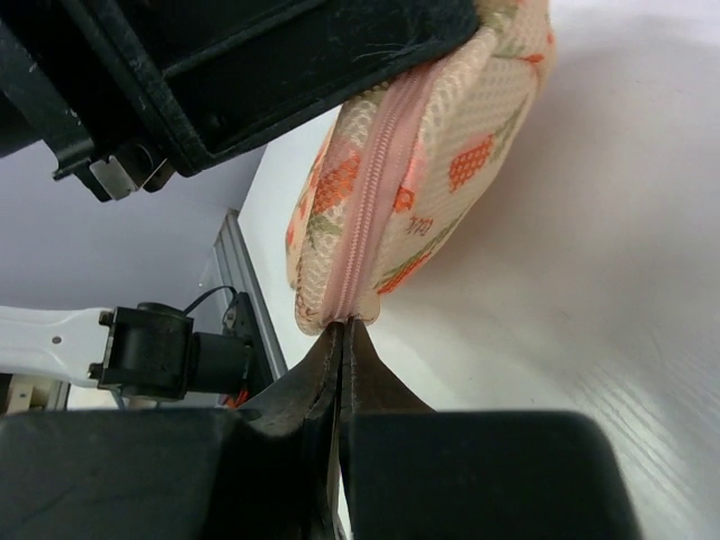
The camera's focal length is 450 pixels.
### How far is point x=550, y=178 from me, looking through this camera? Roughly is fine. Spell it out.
twenty-one centimetres

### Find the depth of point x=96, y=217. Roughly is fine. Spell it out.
sixty-one centimetres

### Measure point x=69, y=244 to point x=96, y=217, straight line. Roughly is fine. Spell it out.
six centimetres

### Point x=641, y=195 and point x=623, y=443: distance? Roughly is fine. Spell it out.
ten centimetres

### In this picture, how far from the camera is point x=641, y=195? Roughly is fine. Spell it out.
eighteen centimetres

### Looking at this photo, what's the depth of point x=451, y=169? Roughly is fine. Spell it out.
fourteen centimetres

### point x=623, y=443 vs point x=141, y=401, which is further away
point x=141, y=401

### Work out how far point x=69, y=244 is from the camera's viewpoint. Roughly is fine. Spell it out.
sixty-two centimetres

